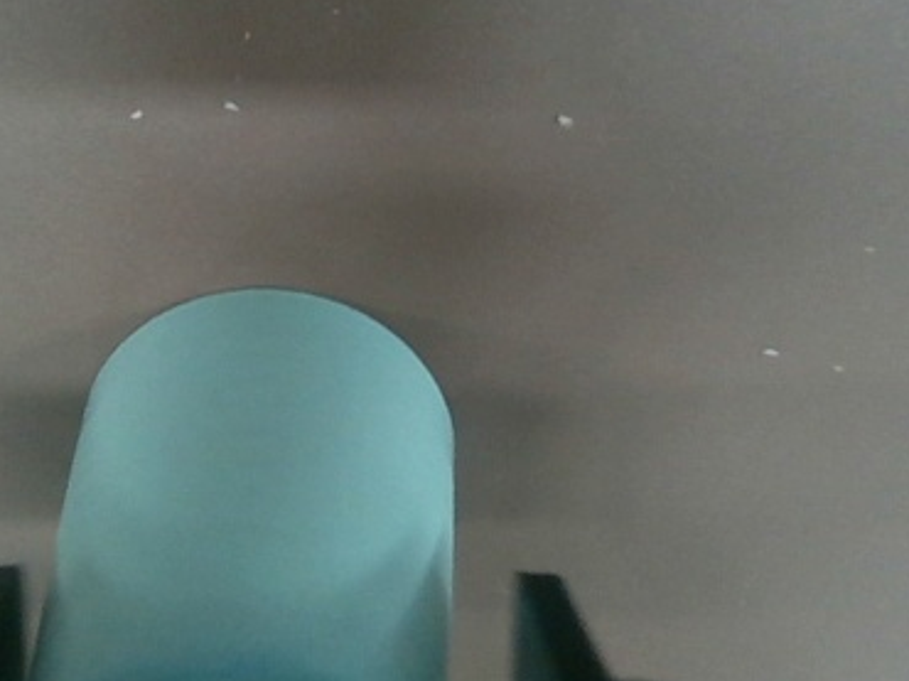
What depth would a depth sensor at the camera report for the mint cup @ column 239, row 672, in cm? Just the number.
11.1
